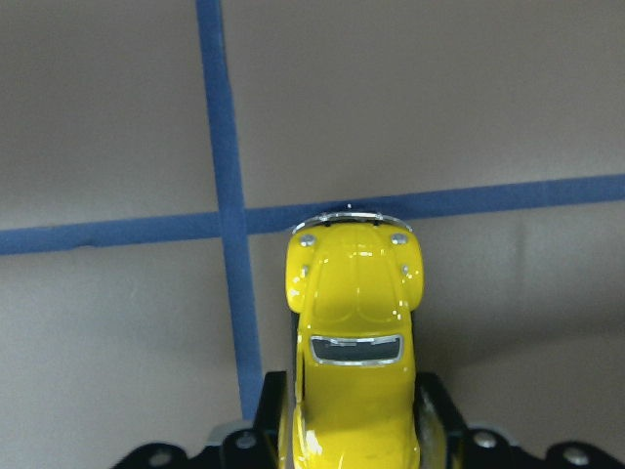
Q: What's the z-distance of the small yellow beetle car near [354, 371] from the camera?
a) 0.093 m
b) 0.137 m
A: b)
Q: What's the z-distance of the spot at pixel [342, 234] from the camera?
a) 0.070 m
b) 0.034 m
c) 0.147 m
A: c)
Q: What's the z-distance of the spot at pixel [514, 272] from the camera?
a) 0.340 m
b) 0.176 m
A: b)
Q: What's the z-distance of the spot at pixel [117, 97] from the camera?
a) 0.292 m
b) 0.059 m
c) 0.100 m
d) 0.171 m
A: d)
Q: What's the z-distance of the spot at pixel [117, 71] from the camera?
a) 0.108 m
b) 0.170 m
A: b)
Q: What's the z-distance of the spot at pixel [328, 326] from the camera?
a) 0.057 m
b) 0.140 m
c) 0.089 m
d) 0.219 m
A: b)
